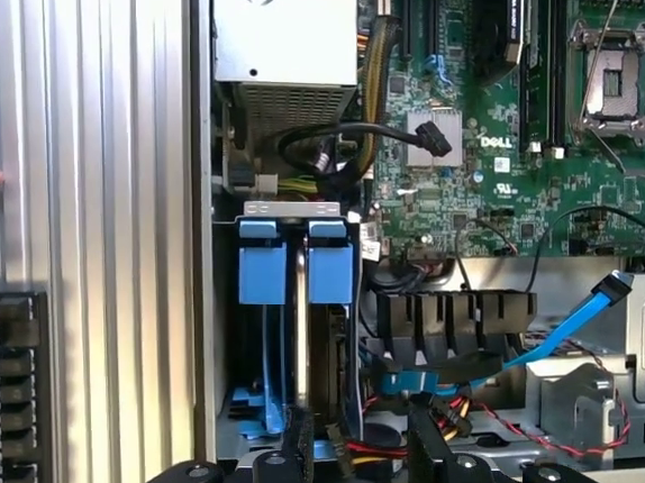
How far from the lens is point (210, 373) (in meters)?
0.19

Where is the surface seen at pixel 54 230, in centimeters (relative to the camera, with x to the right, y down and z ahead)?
(-21.1, -0.8, 34.7)

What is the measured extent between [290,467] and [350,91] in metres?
0.16

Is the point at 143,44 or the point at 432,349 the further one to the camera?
the point at 143,44

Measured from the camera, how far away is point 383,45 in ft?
0.87

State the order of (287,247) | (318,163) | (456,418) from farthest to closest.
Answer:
(318,163) > (287,247) > (456,418)

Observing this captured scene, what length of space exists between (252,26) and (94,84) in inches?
8.59

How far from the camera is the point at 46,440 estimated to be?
0.33 metres

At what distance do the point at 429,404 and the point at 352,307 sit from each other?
61 mm

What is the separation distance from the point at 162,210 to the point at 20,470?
0.711 ft

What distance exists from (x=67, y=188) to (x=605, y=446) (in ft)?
1.30

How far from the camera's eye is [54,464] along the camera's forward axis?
0.34 metres

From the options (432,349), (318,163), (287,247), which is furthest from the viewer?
(318,163)

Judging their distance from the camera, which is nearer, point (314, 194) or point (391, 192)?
point (314, 194)

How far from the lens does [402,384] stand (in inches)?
6.81

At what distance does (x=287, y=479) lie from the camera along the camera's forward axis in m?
0.09

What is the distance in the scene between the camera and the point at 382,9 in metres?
0.34

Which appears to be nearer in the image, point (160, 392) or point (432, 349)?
point (432, 349)

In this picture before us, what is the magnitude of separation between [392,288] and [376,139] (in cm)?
12.1

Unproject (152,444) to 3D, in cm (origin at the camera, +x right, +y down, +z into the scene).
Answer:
(-14.0, 16.7, 35.6)

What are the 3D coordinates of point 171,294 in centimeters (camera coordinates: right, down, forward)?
(-12.3, 4.3, 35.8)

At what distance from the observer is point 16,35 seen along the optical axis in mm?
344

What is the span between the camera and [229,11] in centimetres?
19.3
